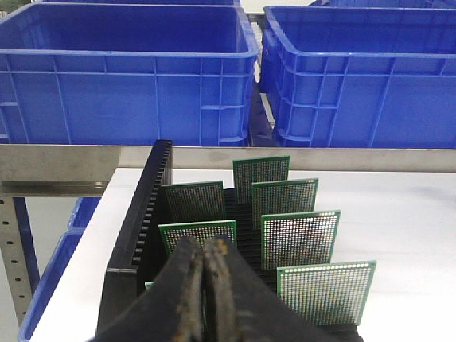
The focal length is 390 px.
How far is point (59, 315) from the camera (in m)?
0.345
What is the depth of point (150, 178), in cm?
36.9
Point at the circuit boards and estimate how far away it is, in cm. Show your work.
Location: (298, 239)
Edge pixels: (261, 242), (335, 237)
Size in pixels = sqrt((335 - 261)^2 + (242 - 237)^2) = 74 px
Physical size: about 6.1 cm
Distance = focal length * physical size / size in pixels = 390 * 6.1 / 74 = 32.1 cm
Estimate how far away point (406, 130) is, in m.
0.599
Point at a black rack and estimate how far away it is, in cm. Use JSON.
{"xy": [138, 231], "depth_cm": 29.0}
